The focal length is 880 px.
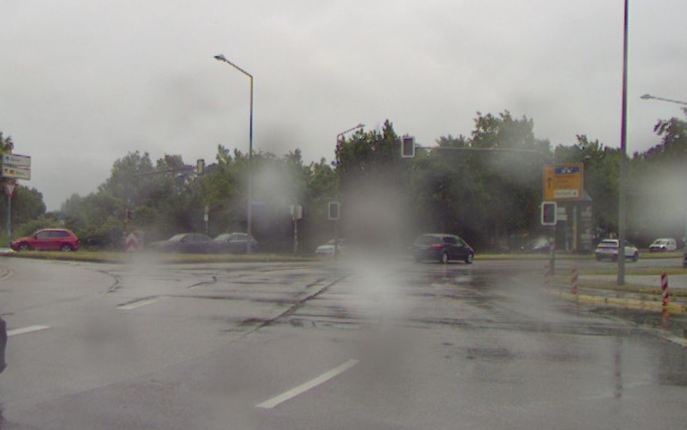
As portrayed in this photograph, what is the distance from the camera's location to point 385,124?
253ft

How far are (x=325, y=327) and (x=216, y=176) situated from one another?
57.8 metres

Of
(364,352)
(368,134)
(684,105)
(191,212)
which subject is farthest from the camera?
(368,134)

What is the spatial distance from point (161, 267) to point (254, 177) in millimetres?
34379

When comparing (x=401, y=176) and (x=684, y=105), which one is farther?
(x=401, y=176)

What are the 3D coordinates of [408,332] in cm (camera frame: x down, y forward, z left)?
(155, 1254, -83)

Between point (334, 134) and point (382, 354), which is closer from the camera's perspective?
point (382, 354)

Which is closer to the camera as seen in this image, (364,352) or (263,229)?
(364,352)

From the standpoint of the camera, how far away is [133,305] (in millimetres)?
34916

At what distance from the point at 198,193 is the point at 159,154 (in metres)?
35.4

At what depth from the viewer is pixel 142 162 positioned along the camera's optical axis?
115 ft

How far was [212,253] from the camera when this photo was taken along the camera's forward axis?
1603 inches

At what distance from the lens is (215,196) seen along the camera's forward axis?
229 ft

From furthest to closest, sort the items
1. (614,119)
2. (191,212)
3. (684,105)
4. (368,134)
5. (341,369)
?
(368,134) > (191,212) > (684,105) > (614,119) > (341,369)

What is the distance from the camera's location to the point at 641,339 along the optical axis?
21.9m

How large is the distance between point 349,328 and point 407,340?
78 centimetres

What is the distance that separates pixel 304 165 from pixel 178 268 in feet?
113

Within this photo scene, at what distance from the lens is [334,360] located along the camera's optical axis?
9384 mm

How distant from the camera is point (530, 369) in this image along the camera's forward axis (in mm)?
41004

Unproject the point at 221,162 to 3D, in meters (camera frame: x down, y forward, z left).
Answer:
(-3.98, 69.22, 9.65)

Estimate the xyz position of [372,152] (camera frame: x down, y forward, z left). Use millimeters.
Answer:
(-5118, 78067, -2223)

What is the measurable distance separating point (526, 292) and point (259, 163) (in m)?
44.5

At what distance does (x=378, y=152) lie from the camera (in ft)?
248
